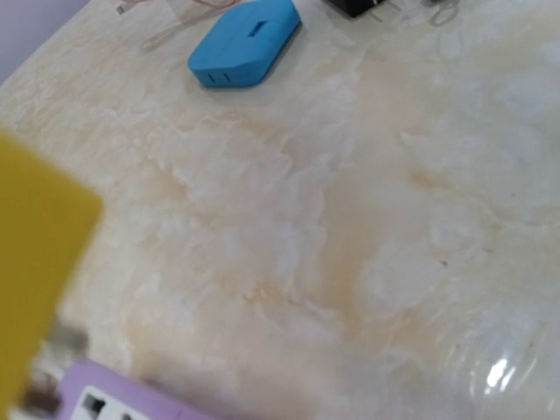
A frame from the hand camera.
What's the depth of the spot at (127, 210) in this frame? Tell me briefly. Answer: Close to 0.23 meters.
how far away is the spot at (465, 142) from the camera in this shot
Tell me briefly. Answer: Looks like 0.16 meters.
Report the depth value at the spot at (181, 269). Tell me briefly. Answer: 0.19 meters or so.
How far away does the spot at (275, 339) sit from the point where this was shot? Tell me briefly. Answer: About 0.15 meters.
Work out how far the spot at (159, 406) is from the camera's viewpoint. Tell me briefly. Answer: I'd say 0.12 meters.
Not the pixel distance, the real one: how far is the spot at (159, 406) from the spot at (125, 192)? Tell me briefly. Answer: Close to 0.14 meters.
